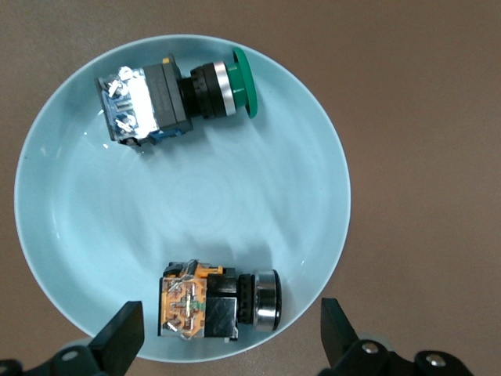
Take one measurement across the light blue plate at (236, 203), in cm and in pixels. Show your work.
Real size ≈ 18.5 cm
Edge pixels: (30, 129), (336, 266)
Size in pixels = √((336 - 30)² + (266 - 129)²) = 335 px
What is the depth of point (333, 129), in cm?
17.7
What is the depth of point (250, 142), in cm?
18.9
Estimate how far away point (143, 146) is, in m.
0.182
